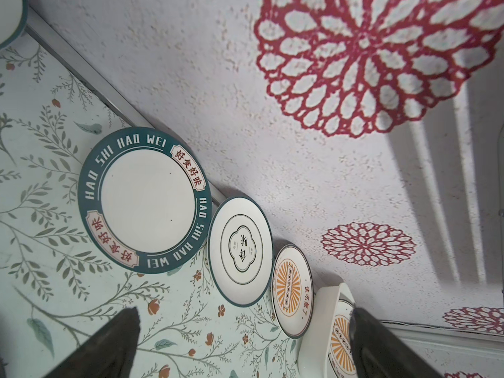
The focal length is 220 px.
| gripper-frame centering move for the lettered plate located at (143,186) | left by 131 mm and down by 41 mm |
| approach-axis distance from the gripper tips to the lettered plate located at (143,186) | 213 mm |
